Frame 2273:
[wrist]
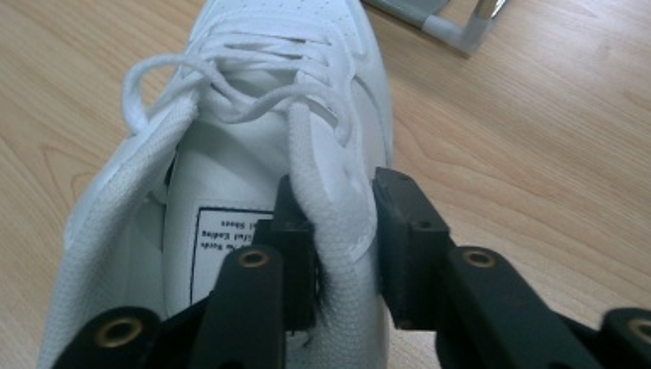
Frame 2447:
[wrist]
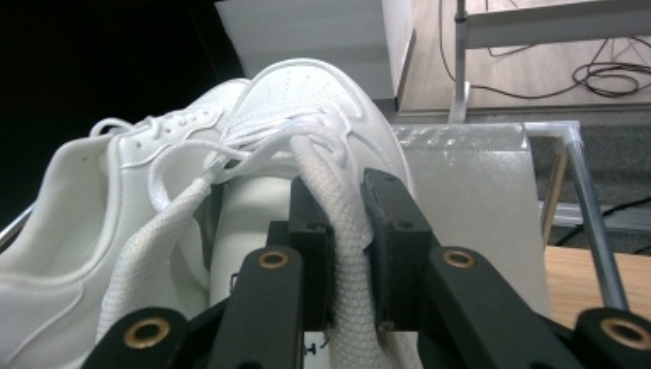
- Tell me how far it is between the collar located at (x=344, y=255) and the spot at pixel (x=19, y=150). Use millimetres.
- 1273 mm.
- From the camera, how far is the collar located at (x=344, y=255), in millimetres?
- 85 mm.
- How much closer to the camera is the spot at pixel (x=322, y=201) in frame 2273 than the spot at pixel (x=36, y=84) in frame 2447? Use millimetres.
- 949 mm.
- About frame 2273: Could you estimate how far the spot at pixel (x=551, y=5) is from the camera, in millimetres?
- 252 mm.
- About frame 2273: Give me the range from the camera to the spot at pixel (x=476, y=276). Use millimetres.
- 66 mm.
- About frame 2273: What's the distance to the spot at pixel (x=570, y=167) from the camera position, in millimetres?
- 201 mm.
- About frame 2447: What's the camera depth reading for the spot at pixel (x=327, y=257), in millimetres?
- 81 mm.
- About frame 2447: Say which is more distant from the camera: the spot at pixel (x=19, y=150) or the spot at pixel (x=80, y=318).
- The spot at pixel (x=19, y=150).
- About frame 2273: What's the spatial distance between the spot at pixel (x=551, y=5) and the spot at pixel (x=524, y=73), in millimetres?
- 67 mm.
